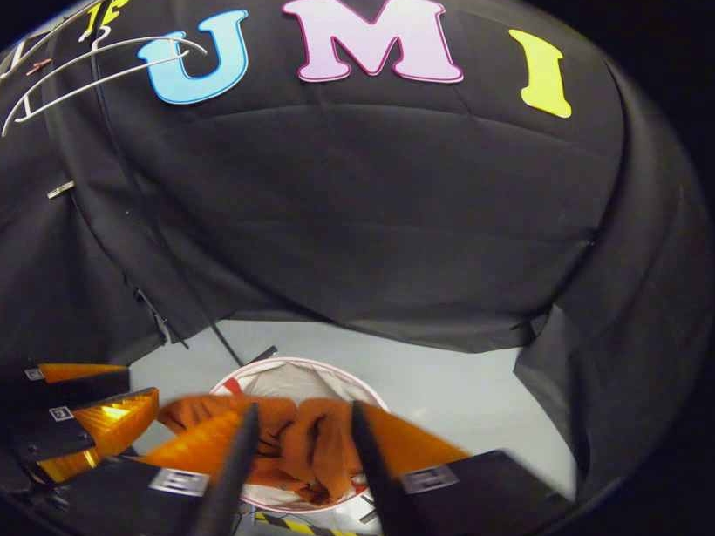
[INFO] camera depth of the spot at pixel (275,200): 64.5 centimeters.
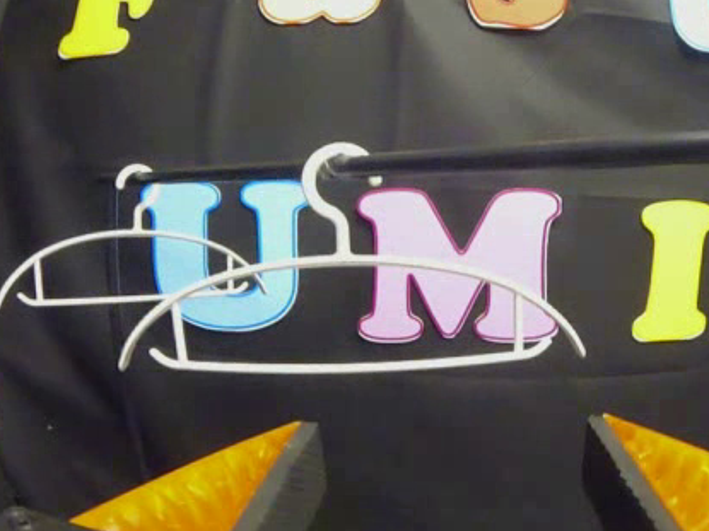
[INFO] camera depth of the spot at pixel (486,320): 88.8 centimeters.
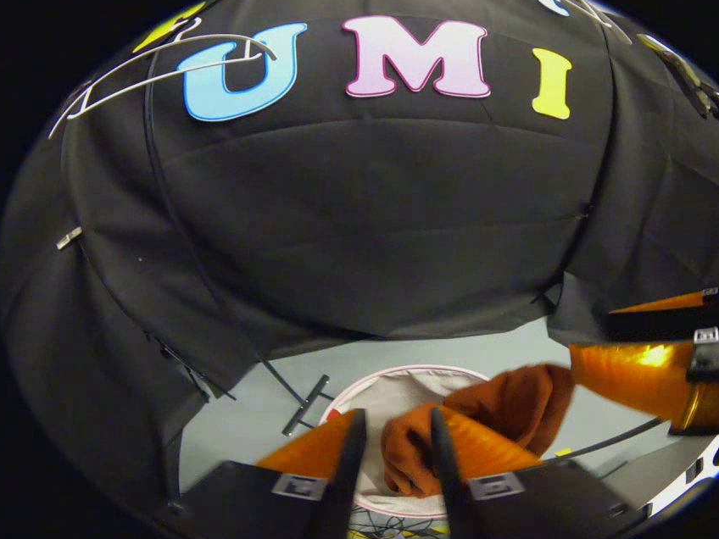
[INFO] camera depth of the spot at pixel (488,252): 76.9 centimeters.
